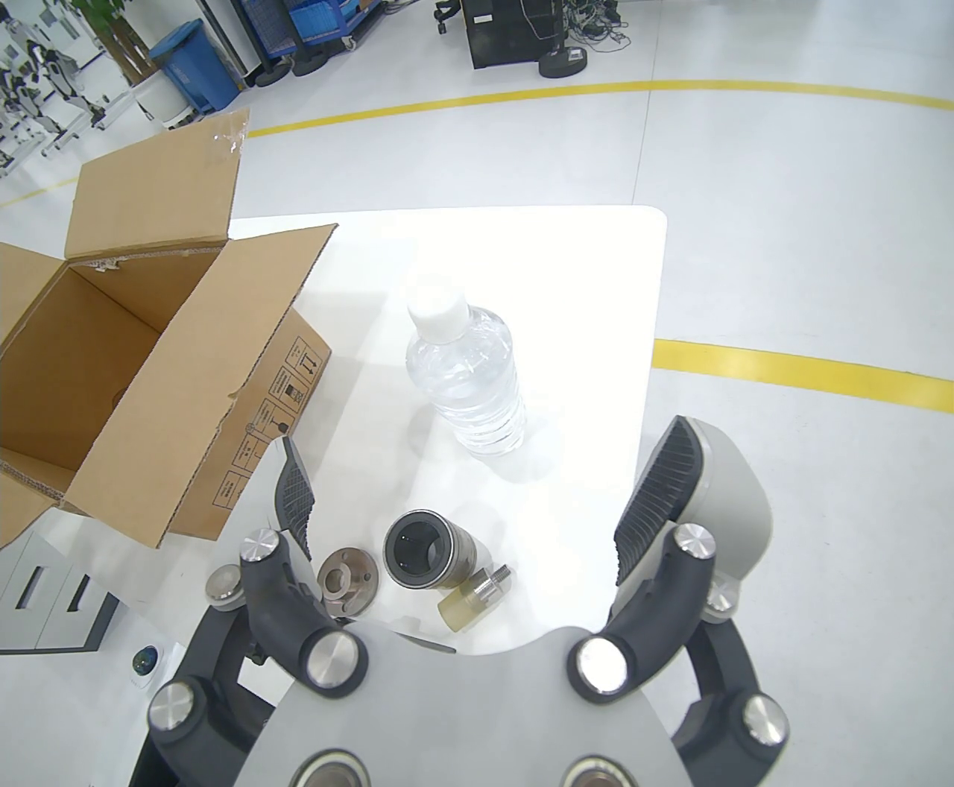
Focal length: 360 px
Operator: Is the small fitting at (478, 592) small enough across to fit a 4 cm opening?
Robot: yes
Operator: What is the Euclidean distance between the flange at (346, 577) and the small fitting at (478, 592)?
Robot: Approximately 11.0 cm.
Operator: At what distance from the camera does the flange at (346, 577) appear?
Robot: Roughly 28.7 cm from the viewpoint.
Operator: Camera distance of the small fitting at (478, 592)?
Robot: About 25.7 cm.
